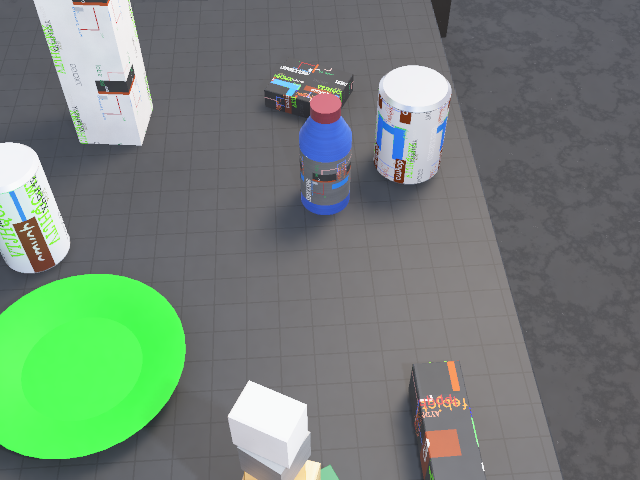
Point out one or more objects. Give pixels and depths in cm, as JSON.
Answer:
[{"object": "block", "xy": [268, 424], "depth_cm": 45.4}]

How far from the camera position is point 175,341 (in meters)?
0.69

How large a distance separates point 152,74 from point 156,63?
0.074 feet

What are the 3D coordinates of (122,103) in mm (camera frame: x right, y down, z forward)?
(-215, -149, 837)

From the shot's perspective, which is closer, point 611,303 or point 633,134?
point 611,303

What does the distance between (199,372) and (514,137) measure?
5.222 feet

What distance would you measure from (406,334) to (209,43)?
507mm

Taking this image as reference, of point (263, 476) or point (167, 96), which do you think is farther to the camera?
point (167, 96)

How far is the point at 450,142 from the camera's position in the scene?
88.6 centimetres

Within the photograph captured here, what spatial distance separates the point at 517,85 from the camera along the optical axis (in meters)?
2.24

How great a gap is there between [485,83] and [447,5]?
0.27 m

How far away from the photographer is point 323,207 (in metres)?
0.81

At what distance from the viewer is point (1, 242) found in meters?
0.73

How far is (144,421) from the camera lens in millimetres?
642

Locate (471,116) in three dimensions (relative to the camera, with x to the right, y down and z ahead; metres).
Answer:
(0.424, -0.346, 2.150)

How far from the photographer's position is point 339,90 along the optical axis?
90.6cm

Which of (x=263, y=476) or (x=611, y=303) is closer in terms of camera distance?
(x=263, y=476)

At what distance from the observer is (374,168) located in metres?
0.86
